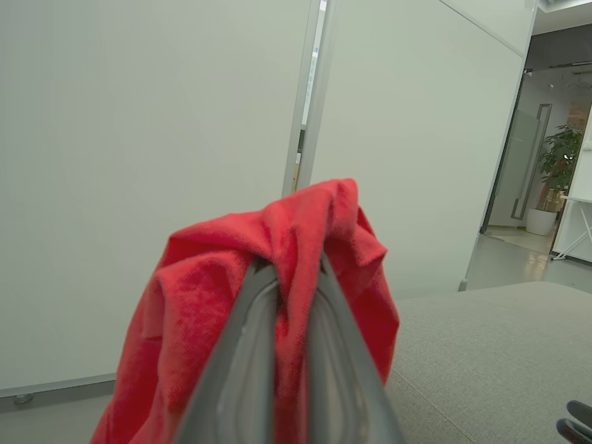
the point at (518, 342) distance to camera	61.4 centimeters
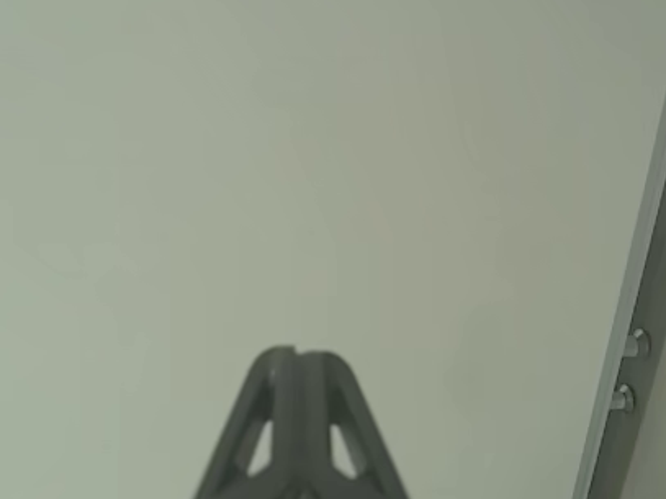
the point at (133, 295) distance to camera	82.9 centimeters
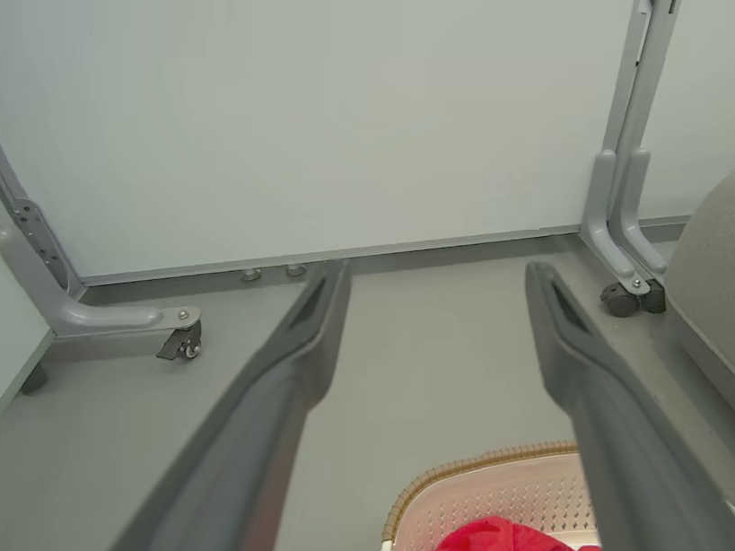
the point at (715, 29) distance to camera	61.4 centimeters
